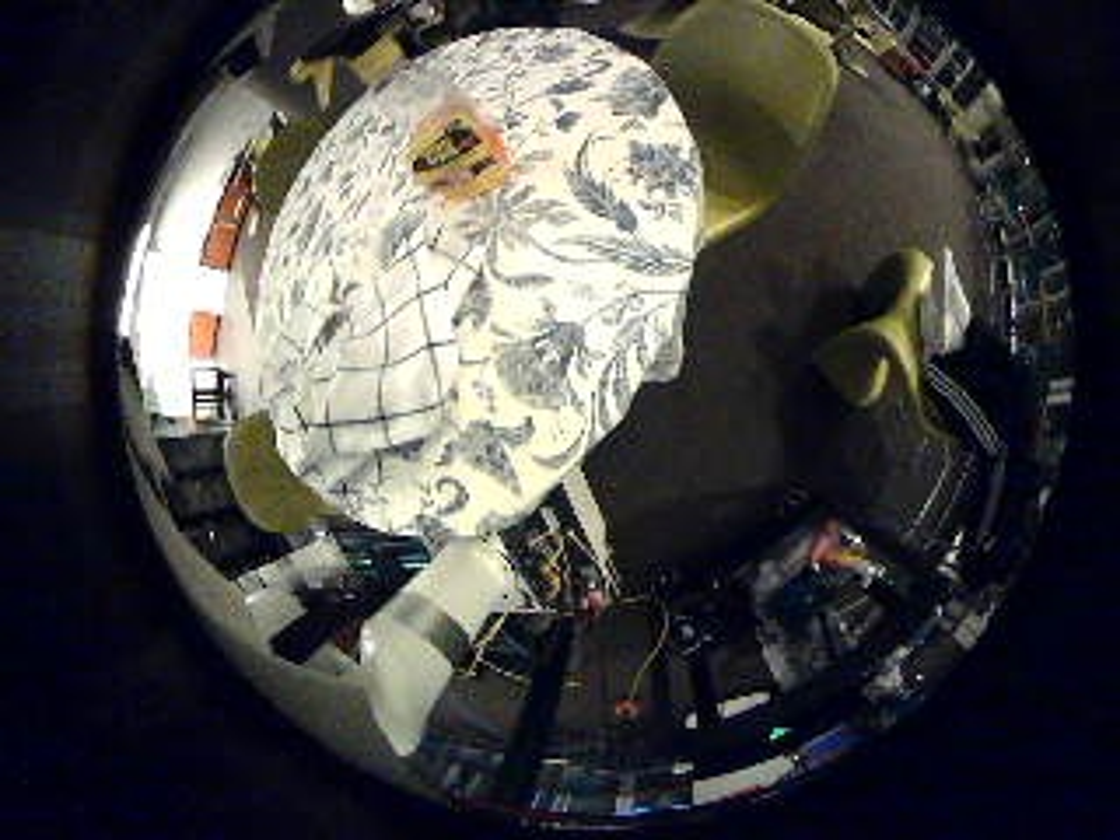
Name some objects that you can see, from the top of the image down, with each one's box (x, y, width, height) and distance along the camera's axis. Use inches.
1. white checkered cloth: [259, 28, 445, 514], 8.4 in
2. orange snack bag: [410, 94, 101, 106], 7.2 in

